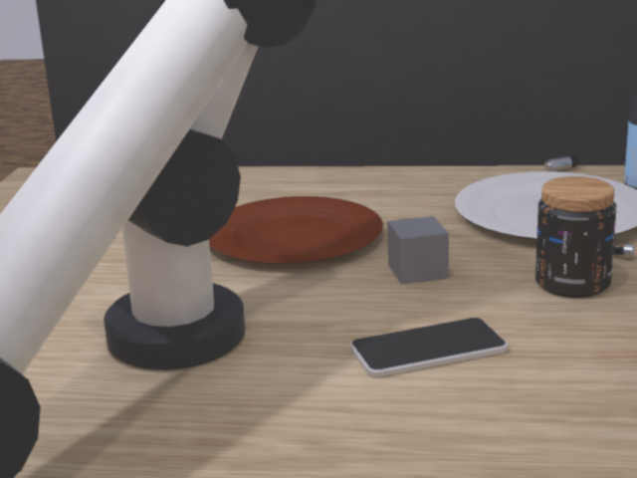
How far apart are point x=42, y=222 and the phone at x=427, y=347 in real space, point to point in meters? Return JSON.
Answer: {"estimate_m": 0.41}
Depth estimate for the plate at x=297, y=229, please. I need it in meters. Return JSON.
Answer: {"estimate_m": 1.34}
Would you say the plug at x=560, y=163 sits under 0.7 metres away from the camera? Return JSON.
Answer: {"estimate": false}
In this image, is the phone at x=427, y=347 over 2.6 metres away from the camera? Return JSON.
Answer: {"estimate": false}
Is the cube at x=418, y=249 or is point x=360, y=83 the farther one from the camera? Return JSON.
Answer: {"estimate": "point x=360, y=83"}
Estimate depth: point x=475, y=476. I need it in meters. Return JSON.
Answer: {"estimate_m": 0.84}
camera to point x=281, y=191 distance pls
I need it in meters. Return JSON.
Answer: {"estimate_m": 1.49}
